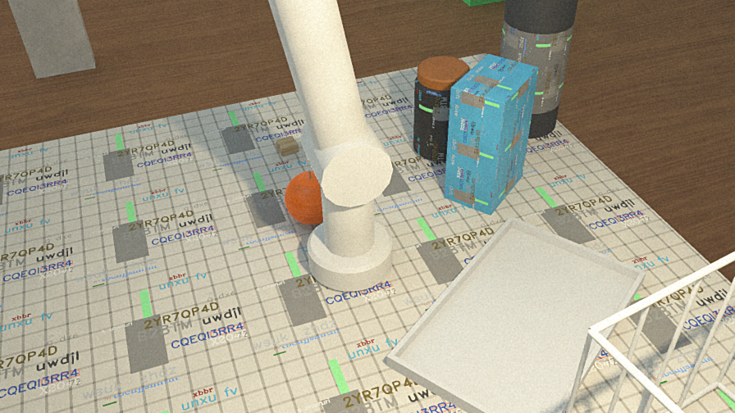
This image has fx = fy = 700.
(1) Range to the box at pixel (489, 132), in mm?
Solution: 771mm
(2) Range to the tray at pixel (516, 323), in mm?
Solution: 707mm
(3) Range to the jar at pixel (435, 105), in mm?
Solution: 864mm
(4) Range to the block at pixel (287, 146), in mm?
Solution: 935mm
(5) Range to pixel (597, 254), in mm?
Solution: 763mm
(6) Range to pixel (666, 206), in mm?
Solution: 1902mm
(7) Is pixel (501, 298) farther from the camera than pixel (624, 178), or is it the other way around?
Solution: pixel (624, 178)
